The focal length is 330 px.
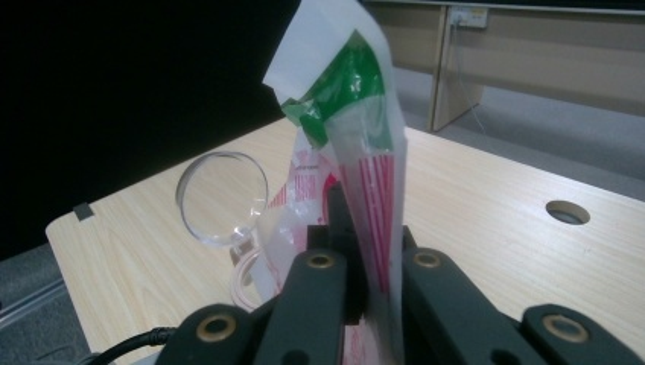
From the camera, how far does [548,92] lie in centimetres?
146.4

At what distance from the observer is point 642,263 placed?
36.5 centimetres

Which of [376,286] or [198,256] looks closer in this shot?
[376,286]

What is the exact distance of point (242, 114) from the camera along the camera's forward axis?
1114mm

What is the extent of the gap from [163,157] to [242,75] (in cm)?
35.7

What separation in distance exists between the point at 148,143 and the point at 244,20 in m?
0.47

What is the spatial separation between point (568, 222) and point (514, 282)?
13.7cm

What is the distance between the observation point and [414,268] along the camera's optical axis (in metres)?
0.07

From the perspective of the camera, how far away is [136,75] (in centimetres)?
88.9

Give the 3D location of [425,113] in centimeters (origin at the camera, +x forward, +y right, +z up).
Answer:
(190.9, 59.7, 39.8)

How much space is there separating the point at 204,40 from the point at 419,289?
1048 millimetres

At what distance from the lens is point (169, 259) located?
422mm

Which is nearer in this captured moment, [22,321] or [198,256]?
[198,256]

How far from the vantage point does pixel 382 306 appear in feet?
0.24

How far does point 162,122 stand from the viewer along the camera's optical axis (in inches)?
38.40

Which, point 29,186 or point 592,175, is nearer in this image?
point 29,186

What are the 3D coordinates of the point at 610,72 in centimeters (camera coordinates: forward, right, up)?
(128.5, 113.0, 43.0)
